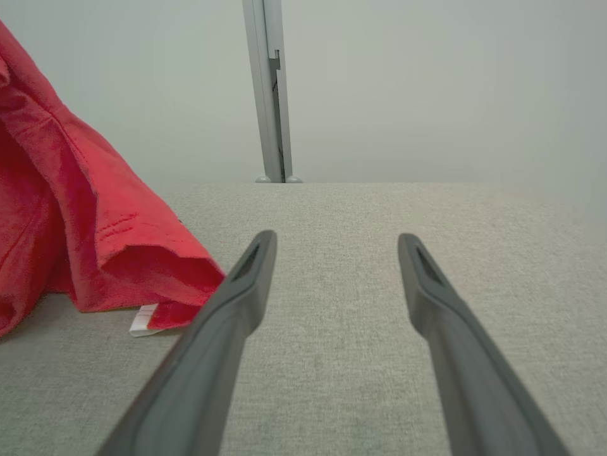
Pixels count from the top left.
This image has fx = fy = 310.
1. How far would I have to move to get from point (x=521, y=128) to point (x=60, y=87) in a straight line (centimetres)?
96.5
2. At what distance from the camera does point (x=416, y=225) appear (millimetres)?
304
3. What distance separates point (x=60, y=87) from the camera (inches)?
26.5
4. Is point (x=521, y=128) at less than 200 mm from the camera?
No
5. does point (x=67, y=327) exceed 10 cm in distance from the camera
Yes
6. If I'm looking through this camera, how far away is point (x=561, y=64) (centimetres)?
52.0
